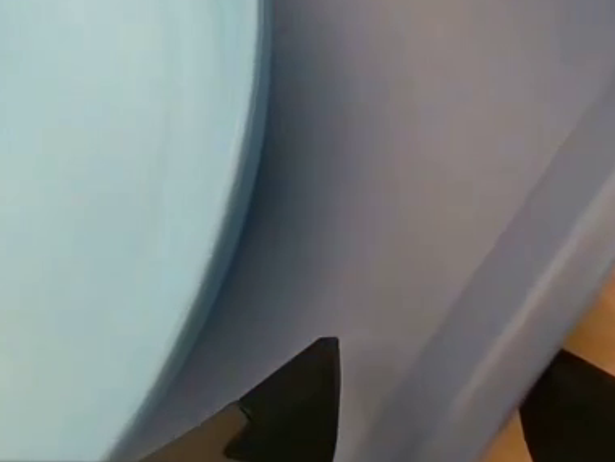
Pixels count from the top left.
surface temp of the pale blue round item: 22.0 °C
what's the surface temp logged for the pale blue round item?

It's logged at 22.0 °C.

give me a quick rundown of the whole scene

A pale blue, round, plate-like object fills the left side, next to a smooth grey surface with a raised straight edge running diagonally on the right. Dark gripper tips show along the bottom, and a bit of orange-brown surface is visible at the lower right.

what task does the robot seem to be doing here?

Probably grasping or moving a grey tray

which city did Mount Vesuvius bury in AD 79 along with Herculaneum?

Pompeii

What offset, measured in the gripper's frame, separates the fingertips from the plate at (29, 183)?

Left by 11.5 centimeters; up by 2.3 centimeters; forward by 6.2 centimeters

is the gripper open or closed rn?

It's open, with a clear gap between the two fingers.

